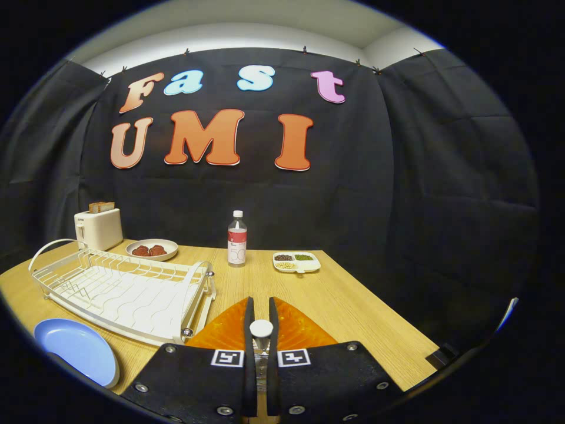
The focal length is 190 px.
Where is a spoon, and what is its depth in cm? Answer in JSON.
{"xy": [261, 328], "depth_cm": 9.6}
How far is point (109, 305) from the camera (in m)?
0.259
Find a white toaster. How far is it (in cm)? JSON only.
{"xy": [98, 228], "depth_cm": 49.2}
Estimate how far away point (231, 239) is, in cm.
56.3
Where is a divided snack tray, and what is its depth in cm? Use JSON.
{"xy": [296, 261], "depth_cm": 58.7}
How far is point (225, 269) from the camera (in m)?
0.548
